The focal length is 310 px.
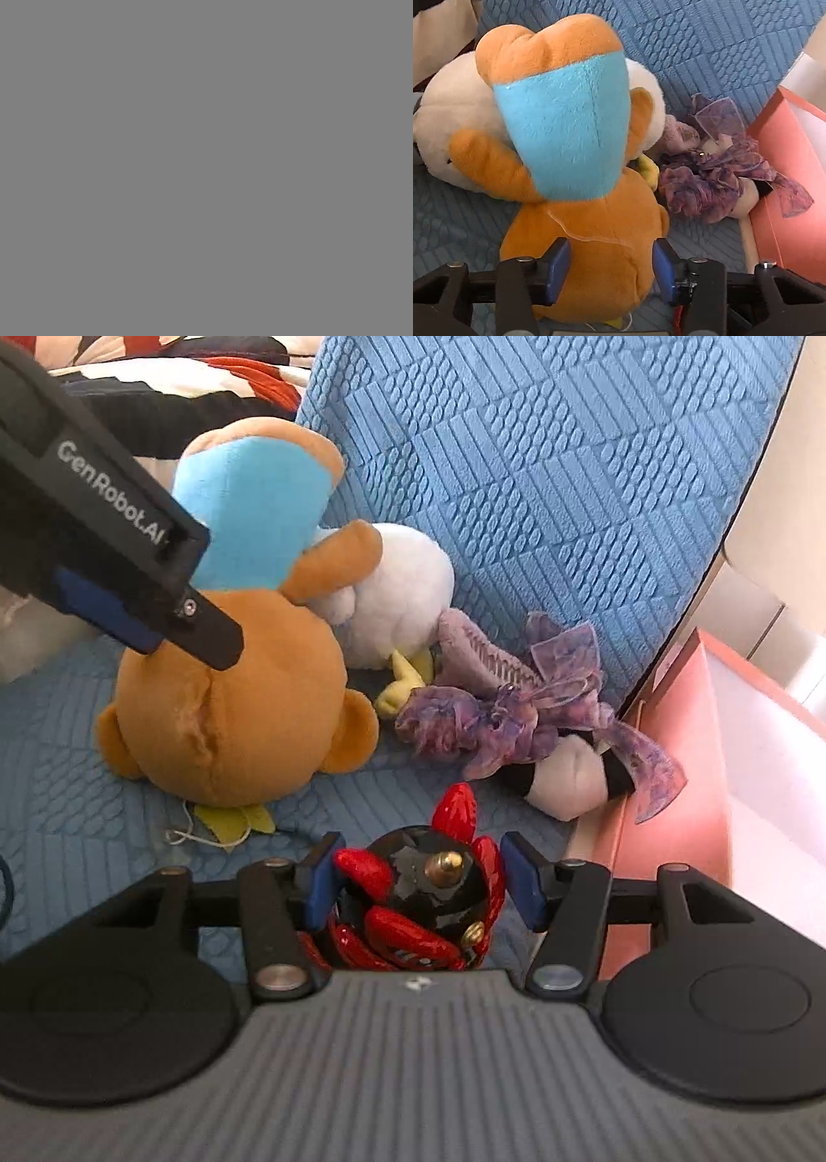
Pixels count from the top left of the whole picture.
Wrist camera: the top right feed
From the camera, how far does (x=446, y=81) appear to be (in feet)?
0.631

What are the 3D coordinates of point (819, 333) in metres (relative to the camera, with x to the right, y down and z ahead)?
(0.048, 0.038, 0.056)

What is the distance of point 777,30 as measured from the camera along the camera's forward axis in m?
0.299

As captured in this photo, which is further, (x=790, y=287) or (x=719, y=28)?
(x=719, y=28)

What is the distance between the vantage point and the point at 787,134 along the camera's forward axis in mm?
352

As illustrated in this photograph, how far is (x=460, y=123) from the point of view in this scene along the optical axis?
0.617ft

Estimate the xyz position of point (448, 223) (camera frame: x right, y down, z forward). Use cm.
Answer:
(-14.1, 4.5, 23.1)

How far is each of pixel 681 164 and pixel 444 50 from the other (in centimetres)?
27.8

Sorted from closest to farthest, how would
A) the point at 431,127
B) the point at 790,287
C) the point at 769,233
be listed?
the point at 790,287 < the point at 431,127 < the point at 769,233

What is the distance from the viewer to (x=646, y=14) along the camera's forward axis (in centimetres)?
29.7

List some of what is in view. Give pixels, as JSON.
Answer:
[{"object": "light-blue cap", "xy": [570, 176]}, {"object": "white plush", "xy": [453, 127]}]

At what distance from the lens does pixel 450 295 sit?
0.075 meters

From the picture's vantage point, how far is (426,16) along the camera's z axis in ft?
0.740

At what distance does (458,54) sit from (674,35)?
23.6cm

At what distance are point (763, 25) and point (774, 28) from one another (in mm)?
15

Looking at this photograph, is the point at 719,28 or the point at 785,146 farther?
the point at 785,146

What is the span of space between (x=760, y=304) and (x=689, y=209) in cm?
20.9

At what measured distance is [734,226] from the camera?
1.174ft
